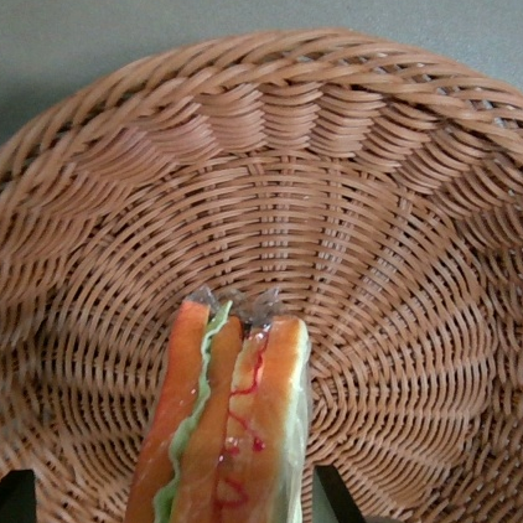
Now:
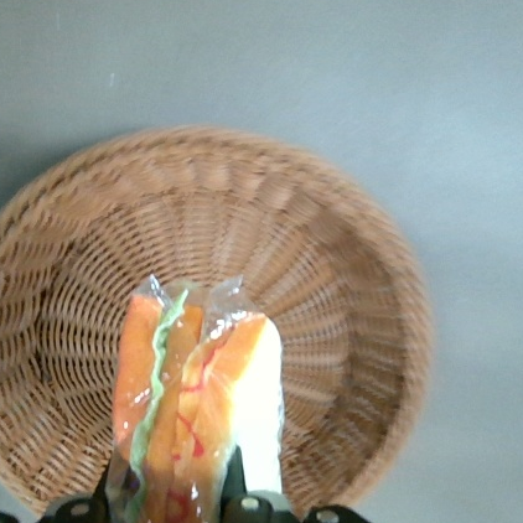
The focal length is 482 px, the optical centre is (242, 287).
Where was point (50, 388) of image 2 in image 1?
[51, 429]
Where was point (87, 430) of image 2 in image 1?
[101, 489]
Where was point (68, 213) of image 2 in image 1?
[103, 172]
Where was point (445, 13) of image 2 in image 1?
out of view
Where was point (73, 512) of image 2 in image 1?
on the gripper
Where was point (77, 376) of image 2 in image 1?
[93, 415]
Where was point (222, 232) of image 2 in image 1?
[333, 221]
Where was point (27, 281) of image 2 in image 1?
[29, 275]
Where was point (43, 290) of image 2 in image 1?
[53, 288]
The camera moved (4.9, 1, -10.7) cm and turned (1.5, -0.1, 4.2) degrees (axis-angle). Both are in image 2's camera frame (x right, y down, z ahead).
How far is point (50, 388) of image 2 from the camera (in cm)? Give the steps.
Match in image 1: (51, 429)
Lens distortion: small
Corrected for the turn = (51, 429) rotated by (-1.5, 0.1, -4.2) degrees = (62, 456)
Shift in y = 456 - 388 = 68 px
Pixels from centre = 456 - 287 = 169 px
Depth = (focal length * move down - pixels from centre * move ahead) / shift = (482 * 1 - 169 * (-10.7)) / 68 = (482 - (-1808.3)) / 68 = 2290.3 / 68 = 33.7 cm
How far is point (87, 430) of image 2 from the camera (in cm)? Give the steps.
Match in image 1: (101, 489)
Lens distortion: small
Corrected for the turn = (101, 489) rotated by (-1.5, 0.1, -4.2) degrees = (116, 514)
Shift in y = 514 - 430 = 84 px
Pixels from centre = 514 - 287 = 227 px
Depth = (focal length * move down - pixels from centre * move ahead) / shift = (482 * 1 - 227 * (-10.7)) / 84 = (482 - (-2428.9)) / 84 = 2910.9 / 84 = 34.7 cm
